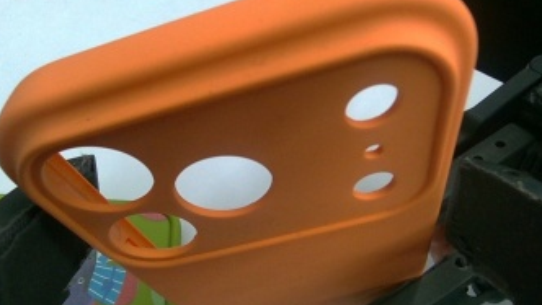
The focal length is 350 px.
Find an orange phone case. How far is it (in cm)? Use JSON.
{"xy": [235, 82], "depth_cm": 4.7}
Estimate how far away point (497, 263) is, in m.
0.070
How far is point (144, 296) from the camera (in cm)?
17.3
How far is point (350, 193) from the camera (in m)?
0.077
